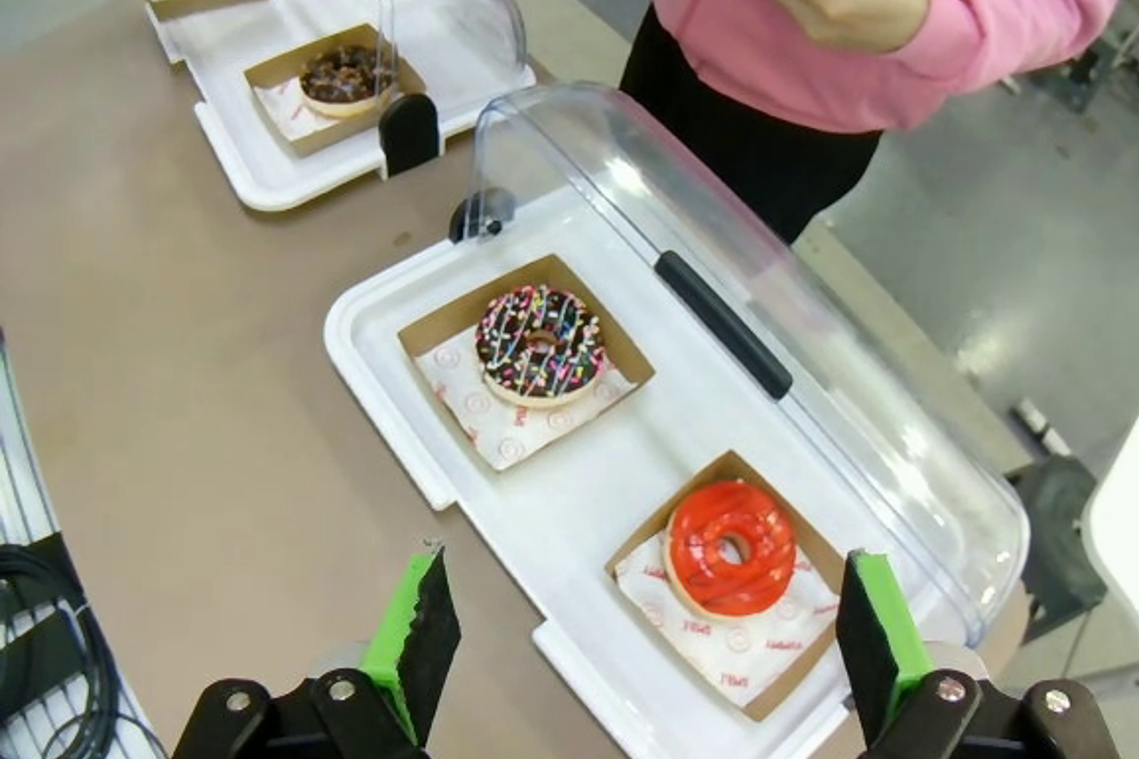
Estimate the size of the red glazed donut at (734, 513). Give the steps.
True span ≈ 9.2 cm
Edges: (730, 482), (730, 616)
Span in the image = 616 - 482 = 134 px
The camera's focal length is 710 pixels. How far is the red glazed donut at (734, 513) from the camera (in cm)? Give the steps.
Distance from the camera = focal length · true span / span in the image = 710 · 9.2 / 134 = 48.7 cm
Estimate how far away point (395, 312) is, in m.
0.52
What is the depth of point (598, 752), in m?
0.41
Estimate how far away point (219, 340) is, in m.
0.49
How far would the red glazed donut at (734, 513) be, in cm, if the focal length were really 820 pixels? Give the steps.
Distance from the camera = focal length · true span / span in the image = 820 · 9.2 / 134 = 56.3 cm
